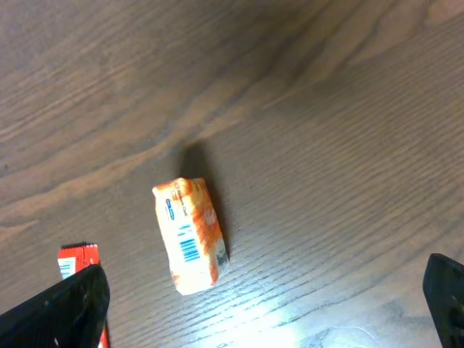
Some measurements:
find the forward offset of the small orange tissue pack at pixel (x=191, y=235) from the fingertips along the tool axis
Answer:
10 centimeters.
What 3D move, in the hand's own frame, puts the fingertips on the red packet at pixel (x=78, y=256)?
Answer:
15 centimeters to the left, then 10 centimeters down, then 14 centimeters forward.
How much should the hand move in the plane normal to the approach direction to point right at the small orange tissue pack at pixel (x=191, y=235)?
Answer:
4 centimeters to the left, then 5 centimeters down.
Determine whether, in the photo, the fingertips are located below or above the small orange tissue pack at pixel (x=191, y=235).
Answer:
Below.
